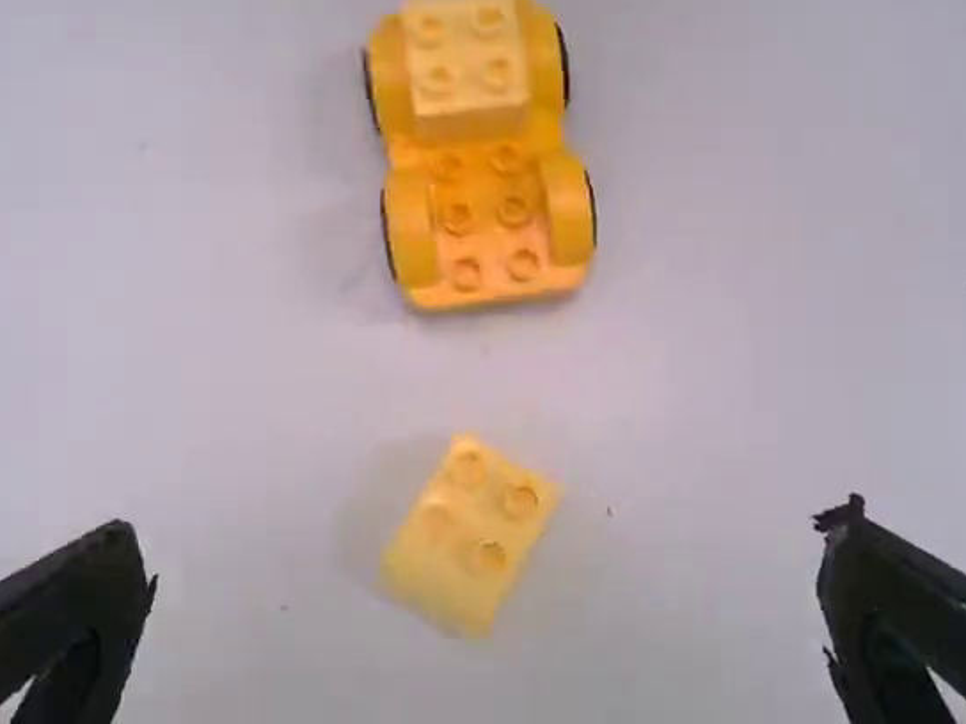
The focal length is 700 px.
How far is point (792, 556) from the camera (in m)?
0.195
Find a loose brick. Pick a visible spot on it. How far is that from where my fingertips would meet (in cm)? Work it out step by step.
Where the fingertips would meet: at (484, 556), depth: about 9.5 cm
Loose brick: at (469, 536), depth: about 18.0 cm
Ahead = object depth - fingertip depth = 18.0 - 9.5 = 8.5 cm
Right of the fingertips: about -0.3 cm
Down from the fingertips: about 2.6 cm
Total distance = sqrt(ahead^2 + right^2 + down^2) = sqrt(8.5^2 + (-0.3)^2 + 2.6^2) = 8.9 cm
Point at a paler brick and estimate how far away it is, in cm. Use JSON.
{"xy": [466, 59], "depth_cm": 19.1}
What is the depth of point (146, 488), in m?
0.203
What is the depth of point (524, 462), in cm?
20.3
